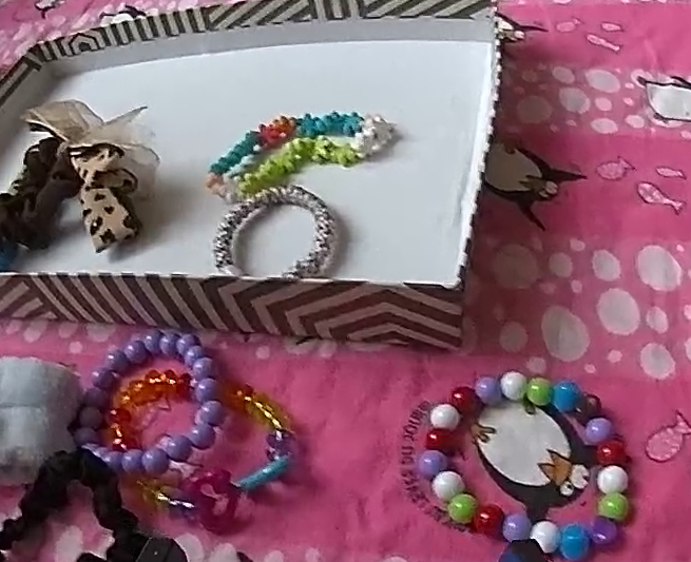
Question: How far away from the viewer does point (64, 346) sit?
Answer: Around 26.8 centimeters

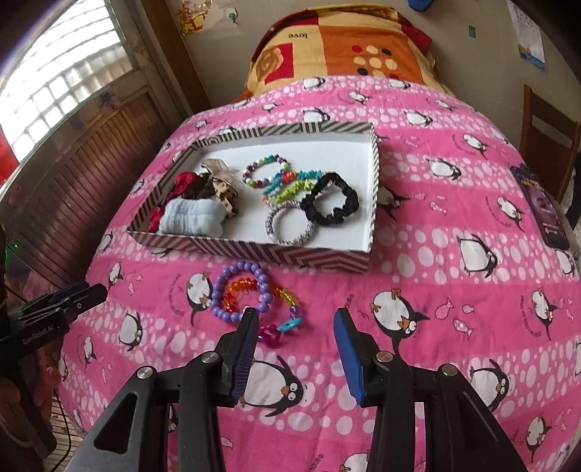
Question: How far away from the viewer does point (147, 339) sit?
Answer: Around 20.2 centimeters

